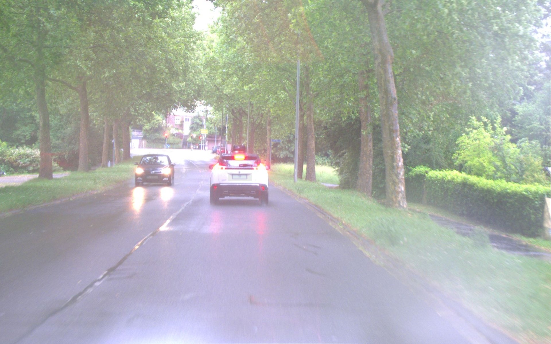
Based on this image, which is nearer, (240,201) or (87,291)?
(87,291)

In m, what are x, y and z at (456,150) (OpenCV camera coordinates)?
(12.21, -1.22, 65.80)

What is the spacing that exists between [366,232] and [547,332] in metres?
10.3

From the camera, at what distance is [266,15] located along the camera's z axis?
4221 cm

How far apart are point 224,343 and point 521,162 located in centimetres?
4815

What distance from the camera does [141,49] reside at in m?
46.0

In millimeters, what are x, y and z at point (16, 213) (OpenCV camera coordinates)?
(-5897, 1015, 22533)

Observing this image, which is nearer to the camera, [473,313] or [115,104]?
[473,313]

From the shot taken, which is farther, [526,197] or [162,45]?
[162,45]

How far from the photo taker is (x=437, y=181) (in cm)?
5440

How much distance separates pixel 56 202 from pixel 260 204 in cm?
569

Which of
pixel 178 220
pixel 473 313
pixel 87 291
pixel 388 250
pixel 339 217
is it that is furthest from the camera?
pixel 339 217

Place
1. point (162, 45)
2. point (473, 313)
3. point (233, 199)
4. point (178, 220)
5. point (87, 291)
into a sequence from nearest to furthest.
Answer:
1. point (473, 313)
2. point (87, 291)
3. point (178, 220)
4. point (233, 199)
5. point (162, 45)

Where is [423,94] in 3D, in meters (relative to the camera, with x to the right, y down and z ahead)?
(5.65, -2.79, 37.09)

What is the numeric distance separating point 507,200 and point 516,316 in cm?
3082

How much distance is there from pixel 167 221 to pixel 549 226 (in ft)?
58.6

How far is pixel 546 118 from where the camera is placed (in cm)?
6564

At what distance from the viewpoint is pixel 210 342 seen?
7.92 meters

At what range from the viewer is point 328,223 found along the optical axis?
2078cm

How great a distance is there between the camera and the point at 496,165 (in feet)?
170

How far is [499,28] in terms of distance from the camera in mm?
26624

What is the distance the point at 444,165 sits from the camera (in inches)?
2436

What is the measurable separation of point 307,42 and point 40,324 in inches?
1512
